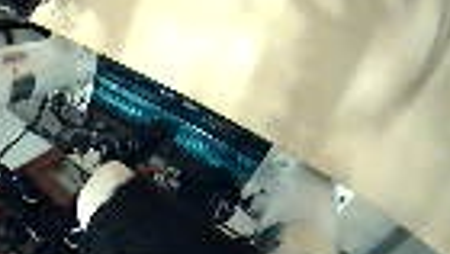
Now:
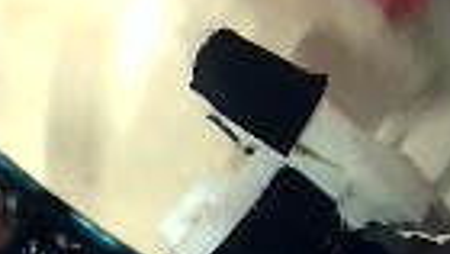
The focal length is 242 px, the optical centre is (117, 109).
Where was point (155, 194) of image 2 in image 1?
[282, 76]
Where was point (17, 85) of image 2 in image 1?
[174, 8]
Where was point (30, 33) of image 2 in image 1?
out of view
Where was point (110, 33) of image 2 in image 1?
out of view
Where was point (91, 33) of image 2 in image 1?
out of view
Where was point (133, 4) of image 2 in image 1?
out of view
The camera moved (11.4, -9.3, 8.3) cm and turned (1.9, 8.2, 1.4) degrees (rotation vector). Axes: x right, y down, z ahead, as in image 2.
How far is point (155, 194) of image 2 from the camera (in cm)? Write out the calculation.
Same point in image 1: (282, 76)
Lens distortion: too large to triangulate
Depth by eye ≈ 16.7 cm
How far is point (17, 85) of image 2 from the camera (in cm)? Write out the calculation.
Same point in image 1: (174, 8)
Lens distortion: too large to triangulate
Depth by eye ≈ 20.5 cm
